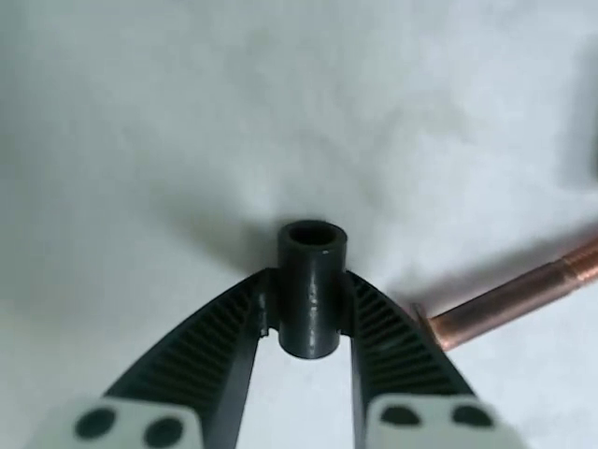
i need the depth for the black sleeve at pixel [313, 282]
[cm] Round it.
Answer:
I'd say 11cm.
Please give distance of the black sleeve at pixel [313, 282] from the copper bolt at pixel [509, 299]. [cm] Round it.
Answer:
Close to 5cm.
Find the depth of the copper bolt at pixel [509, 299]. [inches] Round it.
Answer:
Roughly 4in.
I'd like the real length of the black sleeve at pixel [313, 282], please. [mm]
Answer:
It's about 40mm long.
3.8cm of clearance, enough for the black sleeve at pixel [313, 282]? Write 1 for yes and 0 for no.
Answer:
1
